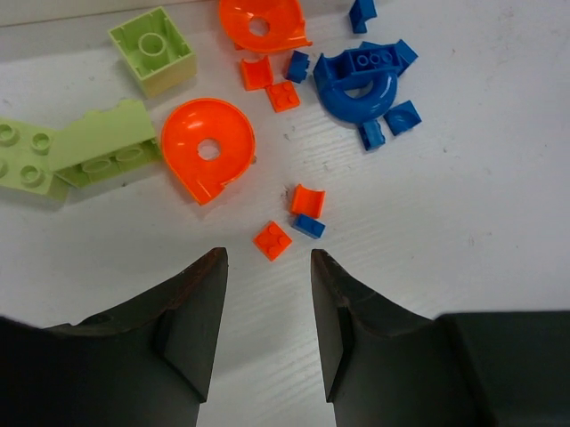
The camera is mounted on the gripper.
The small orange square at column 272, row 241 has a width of 0.7 inches.
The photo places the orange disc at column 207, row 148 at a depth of 7.6 inches.
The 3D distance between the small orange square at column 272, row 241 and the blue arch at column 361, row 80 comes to 4.3 inches.
